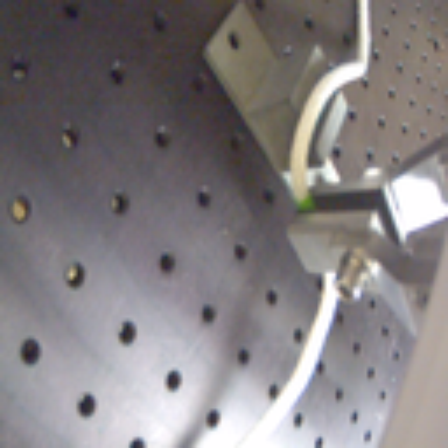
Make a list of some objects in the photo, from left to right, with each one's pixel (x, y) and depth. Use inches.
- metal bracket: [267, 89], 5.9 in
- white cable: [323, 85], 5.4 in

